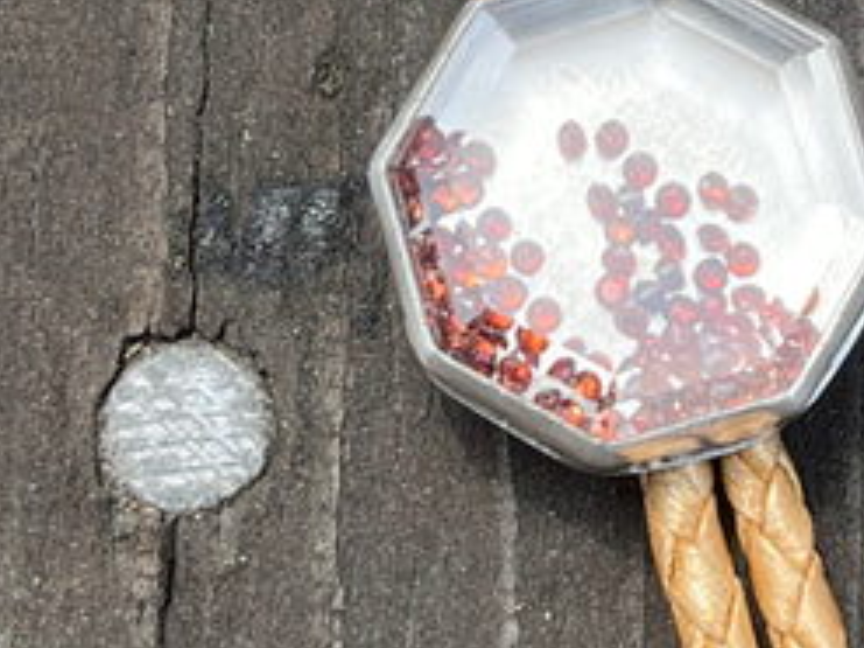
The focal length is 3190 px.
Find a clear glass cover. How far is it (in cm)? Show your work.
Position in the image: (631, 211)
Opposite edges: (484, 1), (778, 422)
Size in the image = √((778 − 484)² + (422 − 1)²) = 513 px
Actual size ≈ 3.1 cm
Distance = focal length × actual size ÷ size in the image = 3190 × 3.1 ÷ 513 = 19.3 cm
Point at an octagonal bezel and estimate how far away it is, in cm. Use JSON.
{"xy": [799, 82], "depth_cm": 19.6}
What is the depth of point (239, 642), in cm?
19.8
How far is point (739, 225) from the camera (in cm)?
19.6
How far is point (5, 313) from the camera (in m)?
0.199
